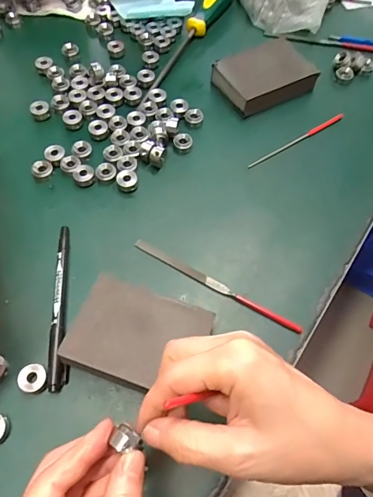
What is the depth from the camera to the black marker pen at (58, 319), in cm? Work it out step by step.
Edges: (61, 227), (59, 390)
True size across the view ≈ 13.2 cm
Size in pixels = √((61 − 59)² + (390 − 227)²) = 163 px
Focal length ≈ 380 px
Depth = focal length × true size ÷ size in pixels = 380 × 13.2 ÷ 163 = 30.8 cm
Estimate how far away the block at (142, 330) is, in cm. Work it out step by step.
Edges: (90, 290), (211, 333)
True size across the view ≈ 9.6 cm
Size in pixels = √((211 − 90)² + (333 − 290)²) = 128 px
Depth = focal length × true size ÷ size in pixels = 380 × 9.6 ÷ 128 = 28.5 cm
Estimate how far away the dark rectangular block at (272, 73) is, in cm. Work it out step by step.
Edges: (223, 93), (306, 59)
True size across the view ≈ 10.2 cm
Size in pixels = √((306 − 223)² + (93 − 59)²) = 90 px
Depth = focal length × true size ÷ size in pixels = 380 × 10.2 ÷ 90 = 43.1 cm
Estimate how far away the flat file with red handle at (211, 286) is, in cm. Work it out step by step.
Edges: (136, 243), (301, 333)
True size across the view ≈ 15.9 cm
Size in pixels = √((301 − 136)² + (333 − 243)²) = 188 px
Depth = focal length × true size ÷ size in pixels = 380 × 15.9 ÷ 188 = 32.1 cm
